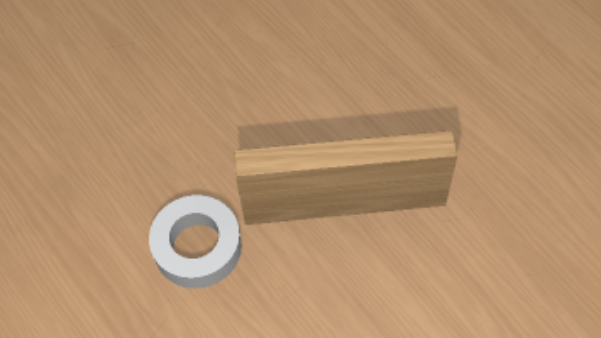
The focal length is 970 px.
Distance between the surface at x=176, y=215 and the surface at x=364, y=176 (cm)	13
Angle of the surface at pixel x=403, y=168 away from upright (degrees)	1
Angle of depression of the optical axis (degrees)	62
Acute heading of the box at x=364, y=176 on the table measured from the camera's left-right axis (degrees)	5
